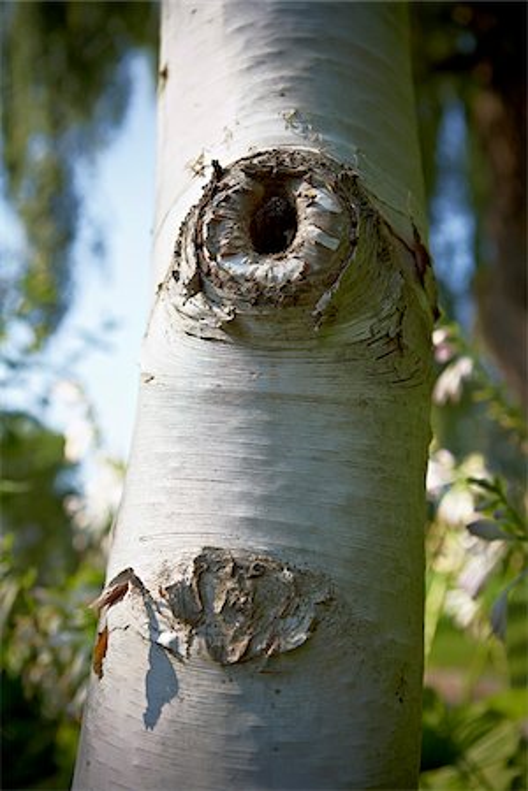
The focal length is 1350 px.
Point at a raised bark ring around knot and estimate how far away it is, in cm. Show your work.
Position in the image: (263, 245)
Edge pixels: (183, 327), (340, 166)
Size in pixels = √((340 - 183)² + (327 - 166)²) = 225 px
Actual size ≈ 14.8 cm
Distance from the camera = focal length × actual size / size in pixels = 1350 × 14.8 / 225 = 88.8 cm
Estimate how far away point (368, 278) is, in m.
0.886
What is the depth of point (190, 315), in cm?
90.1
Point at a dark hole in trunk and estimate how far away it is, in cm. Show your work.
Position in the image: (273, 222)
Edge pixels: (264, 253), (282, 190)
Size in pixels = √((282 - 264)² + (253 - 190)²) = 66 px
Actual size ≈ 4.5 cm
Distance from the camera = focal length × actual size / size in pixels = 1350 × 4.5 / 66 = 92.0 cm
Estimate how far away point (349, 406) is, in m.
0.879
